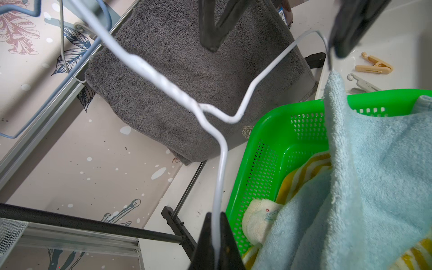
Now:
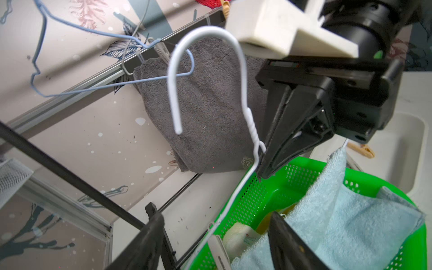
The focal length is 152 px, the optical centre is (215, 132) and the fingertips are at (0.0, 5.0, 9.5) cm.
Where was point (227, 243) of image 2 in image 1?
[247, 227]
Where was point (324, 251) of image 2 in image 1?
[363, 202]
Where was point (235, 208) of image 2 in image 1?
[247, 185]
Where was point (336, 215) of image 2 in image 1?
[364, 153]
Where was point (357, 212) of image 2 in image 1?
[391, 139]
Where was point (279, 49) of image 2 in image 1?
out of view
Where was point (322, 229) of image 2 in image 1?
[354, 175]
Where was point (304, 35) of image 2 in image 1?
out of view
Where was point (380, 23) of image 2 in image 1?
out of view
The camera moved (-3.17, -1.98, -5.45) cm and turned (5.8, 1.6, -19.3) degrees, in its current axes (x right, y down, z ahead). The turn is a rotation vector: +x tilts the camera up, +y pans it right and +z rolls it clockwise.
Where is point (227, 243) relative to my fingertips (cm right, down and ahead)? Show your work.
In image 1: (247, 227)
Lens distortion: small, but non-square pixels can throw off triangulation
Depth ≈ 28.8 cm
Right of the camera ≈ 2.3 cm
Down from the camera ≈ 19.8 cm
From the fingertips = (right, down, depth) − fingertips = (2.3, 19.8, 28.8) − (0.0, 5.0, 9.5) = (2.3, 14.8, 19.3) cm
If I closed now, would that point be between the fingertips? no
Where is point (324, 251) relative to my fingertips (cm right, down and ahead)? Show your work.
In image 1: (363, 202)
Lens distortion: small, but non-square pixels can throw off triangulation
Depth ≈ 22.9 cm
Right of the camera ≈ 16.5 cm
Down from the camera ≈ 17.0 cm
From the fingertips = (right, down, depth) − fingertips = (16.5, 17.0, 22.9) − (0.0, 5.0, 9.5) = (16.5, 12.0, 13.4) cm
If I closed now, would that point be between the fingertips? no
